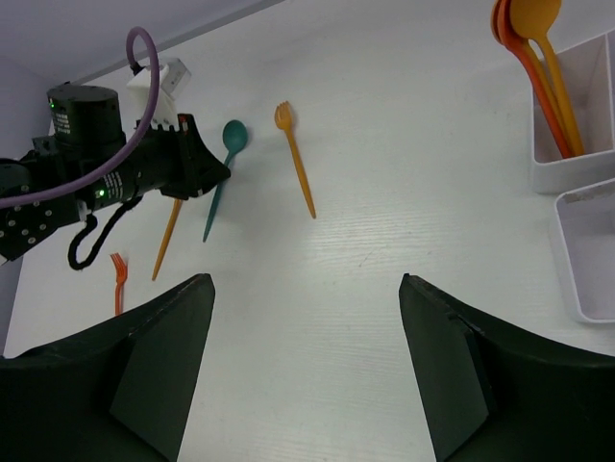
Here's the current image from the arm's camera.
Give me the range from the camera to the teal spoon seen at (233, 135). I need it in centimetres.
Approximately 53.5 centimetres.
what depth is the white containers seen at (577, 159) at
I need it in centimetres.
Its depth is about 26.8 centimetres.
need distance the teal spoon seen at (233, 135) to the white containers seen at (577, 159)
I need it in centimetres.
Close to 40.6 centimetres.
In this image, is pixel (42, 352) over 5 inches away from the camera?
no
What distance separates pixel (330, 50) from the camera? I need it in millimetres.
It's roughly 502 millimetres from the lens.
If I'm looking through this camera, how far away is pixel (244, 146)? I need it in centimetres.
Pixel (244, 146) sits about 53.5 centimetres away.
